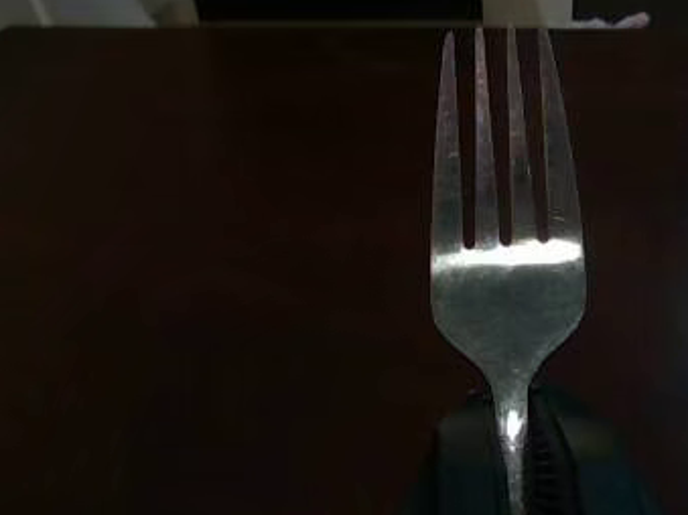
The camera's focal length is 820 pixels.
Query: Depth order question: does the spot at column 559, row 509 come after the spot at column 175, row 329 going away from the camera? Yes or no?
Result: No
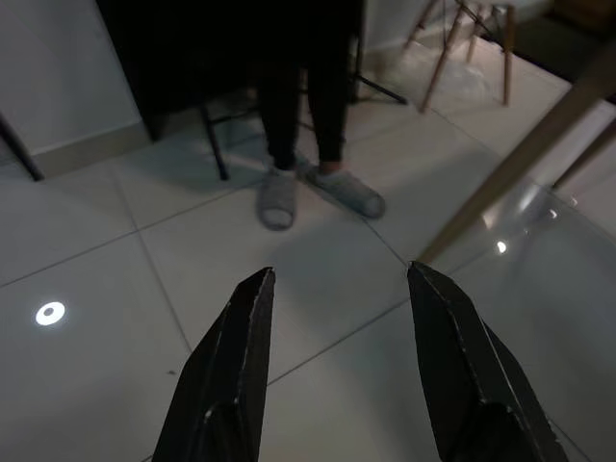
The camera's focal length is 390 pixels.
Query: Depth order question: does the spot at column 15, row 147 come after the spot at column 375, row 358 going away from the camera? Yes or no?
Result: Yes
